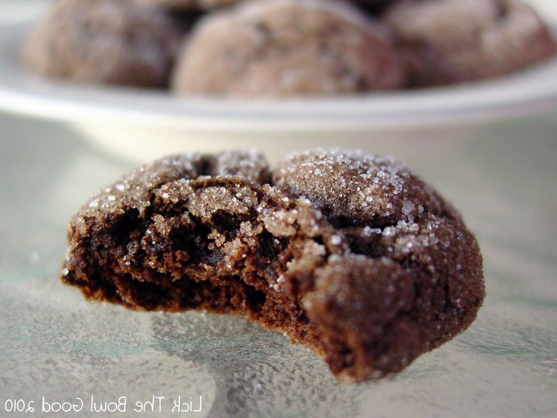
If I'm looking through this camera, how far away is the crinkle cookie at (288, 252)? Round it.
0.09 metres
Please give distance of the crinkle cookie at (288, 252) from the surface at (532, 348). Round it.
0.03 metres
distance camera the surface at (271, 199)
Round it.
0.09 metres
What's the depth of the surface at (374, 205) in this frame? Round it.
0.09 metres
Depth of the surface at (0, 353) from the viewer? Round it.
0.09 metres
Distance of the surface at (532, 348) from the lens? Round it.
0.09 metres
